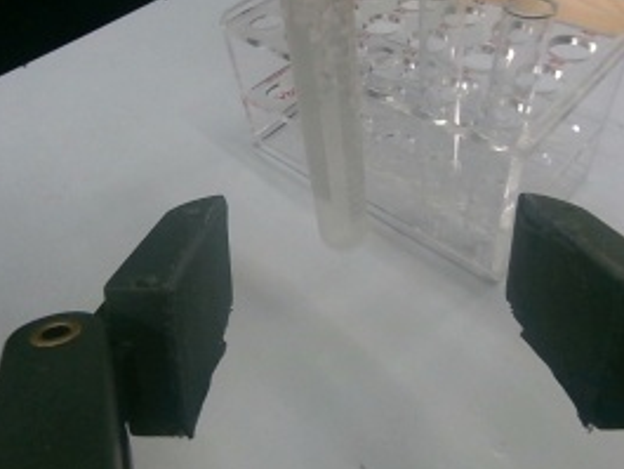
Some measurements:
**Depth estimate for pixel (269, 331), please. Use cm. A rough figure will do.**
Its depth is about 21 centimetres.

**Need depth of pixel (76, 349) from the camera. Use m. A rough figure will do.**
Somewhere near 0.07 metres.

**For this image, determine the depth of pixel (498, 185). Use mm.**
Its depth is about 176 millimetres.

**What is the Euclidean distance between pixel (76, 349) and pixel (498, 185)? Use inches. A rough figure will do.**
~6 inches

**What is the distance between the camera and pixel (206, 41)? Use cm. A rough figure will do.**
About 37 centimetres from the camera.

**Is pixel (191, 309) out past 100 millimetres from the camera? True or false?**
false

